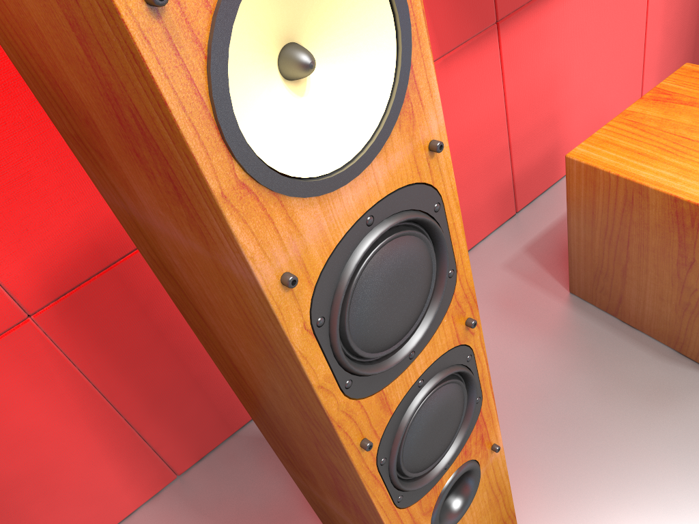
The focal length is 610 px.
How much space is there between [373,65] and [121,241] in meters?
0.65

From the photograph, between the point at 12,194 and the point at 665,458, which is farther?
the point at 665,458

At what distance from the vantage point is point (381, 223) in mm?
462

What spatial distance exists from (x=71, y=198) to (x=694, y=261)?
965 mm

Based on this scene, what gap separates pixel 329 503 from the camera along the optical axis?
0.79 meters

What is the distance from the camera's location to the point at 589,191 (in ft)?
3.53

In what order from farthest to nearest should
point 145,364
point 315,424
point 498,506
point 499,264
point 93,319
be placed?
point 499,264
point 145,364
point 93,319
point 498,506
point 315,424

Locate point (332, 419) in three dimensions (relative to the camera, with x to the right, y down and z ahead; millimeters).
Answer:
(-14, 130, 501)

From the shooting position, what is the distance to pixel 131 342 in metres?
1.02

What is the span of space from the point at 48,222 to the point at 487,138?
90 cm

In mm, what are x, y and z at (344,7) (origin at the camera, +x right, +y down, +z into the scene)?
(-3, -161, 384)

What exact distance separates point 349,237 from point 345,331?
8 cm

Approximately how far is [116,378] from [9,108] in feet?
1.57

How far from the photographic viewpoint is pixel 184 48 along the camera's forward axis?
303mm

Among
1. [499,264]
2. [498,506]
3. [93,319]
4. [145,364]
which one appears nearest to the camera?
[498,506]

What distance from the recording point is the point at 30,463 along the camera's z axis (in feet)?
3.32

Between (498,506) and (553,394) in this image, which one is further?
(553,394)

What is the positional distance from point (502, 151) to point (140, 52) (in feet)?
3.94

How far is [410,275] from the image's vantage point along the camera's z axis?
499 millimetres

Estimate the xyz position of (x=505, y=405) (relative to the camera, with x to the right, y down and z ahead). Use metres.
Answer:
(0.30, 0.27, 1.15)

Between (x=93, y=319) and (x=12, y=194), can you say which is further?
(x=93, y=319)

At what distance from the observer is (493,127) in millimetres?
1334

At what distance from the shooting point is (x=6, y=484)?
1001 millimetres
